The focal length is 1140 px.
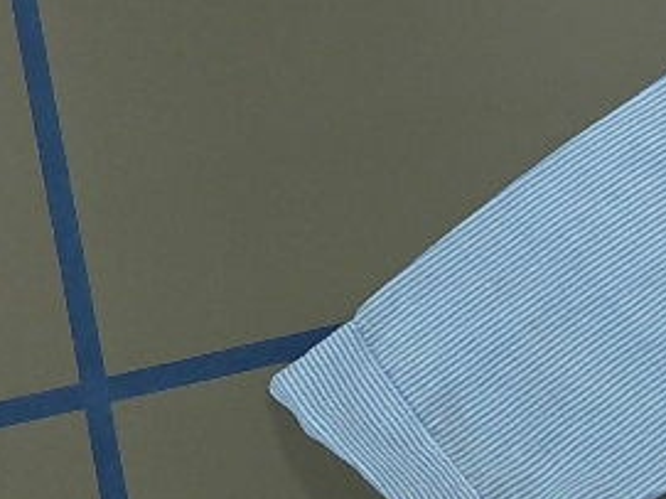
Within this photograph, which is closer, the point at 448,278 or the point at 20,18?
the point at 448,278

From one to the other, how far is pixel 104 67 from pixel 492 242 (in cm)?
17.1

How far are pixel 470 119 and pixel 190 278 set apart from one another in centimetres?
12.7

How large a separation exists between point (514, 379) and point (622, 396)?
0.042m

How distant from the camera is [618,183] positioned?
444mm

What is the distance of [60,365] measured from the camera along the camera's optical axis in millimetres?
455

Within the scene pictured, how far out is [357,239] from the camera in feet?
1.483

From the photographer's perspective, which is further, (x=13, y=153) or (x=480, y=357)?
(x=13, y=153)

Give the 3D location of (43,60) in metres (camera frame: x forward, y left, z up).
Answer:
(0.473, 0.115, 0.076)

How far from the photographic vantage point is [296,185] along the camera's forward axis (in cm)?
45.7

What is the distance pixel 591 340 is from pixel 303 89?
0.498ft

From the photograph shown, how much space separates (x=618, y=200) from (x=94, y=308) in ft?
0.685

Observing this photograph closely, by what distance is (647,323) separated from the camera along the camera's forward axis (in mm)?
435

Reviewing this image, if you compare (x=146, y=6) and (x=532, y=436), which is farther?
(x=146, y=6)

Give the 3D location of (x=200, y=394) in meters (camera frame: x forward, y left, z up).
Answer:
(0.449, 0.050, -0.056)

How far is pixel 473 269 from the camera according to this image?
444 mm

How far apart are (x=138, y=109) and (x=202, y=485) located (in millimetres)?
150

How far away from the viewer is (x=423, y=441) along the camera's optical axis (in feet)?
1.415

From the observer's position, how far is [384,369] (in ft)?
1.442

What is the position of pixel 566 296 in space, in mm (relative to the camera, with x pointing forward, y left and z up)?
(439, -91, -18)

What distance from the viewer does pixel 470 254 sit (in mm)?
445
